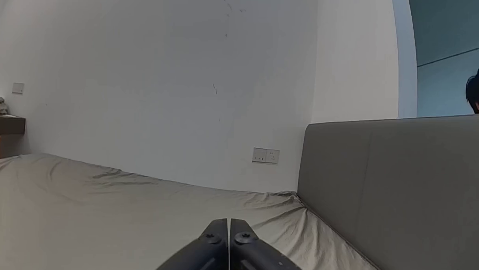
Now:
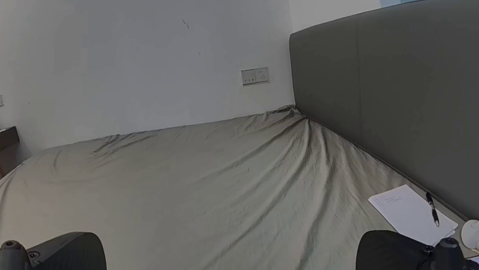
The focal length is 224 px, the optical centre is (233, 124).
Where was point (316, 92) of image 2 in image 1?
[320, 185]
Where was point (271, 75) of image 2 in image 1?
[280, 159]
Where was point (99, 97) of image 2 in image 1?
[113, 128]
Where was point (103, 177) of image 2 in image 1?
[95, 205]
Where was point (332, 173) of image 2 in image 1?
[319, 265]
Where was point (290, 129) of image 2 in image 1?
[287, 214]
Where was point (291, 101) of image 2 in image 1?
[293, 188]
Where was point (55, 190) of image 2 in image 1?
[45, 197]
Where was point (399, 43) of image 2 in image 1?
[407, 154]
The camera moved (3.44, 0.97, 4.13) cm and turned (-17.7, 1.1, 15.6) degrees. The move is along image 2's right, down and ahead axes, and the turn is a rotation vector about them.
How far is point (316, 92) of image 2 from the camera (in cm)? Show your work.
In image 1: (320, 185)
Lens distortion: too large to triangulate
Estimated depth ≈ 108.2 cm
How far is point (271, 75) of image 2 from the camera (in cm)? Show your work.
In image 1: (280, 159)
Lens distortion: small
Corrected for the turn = (280, 159) rotated by (17.7, -1.1, -15.6) degrees = (274, 77)
Disparity in x = 274 − 271 = 3 px, too small to triangulate
Estimated depth ≈ 144.4 cm
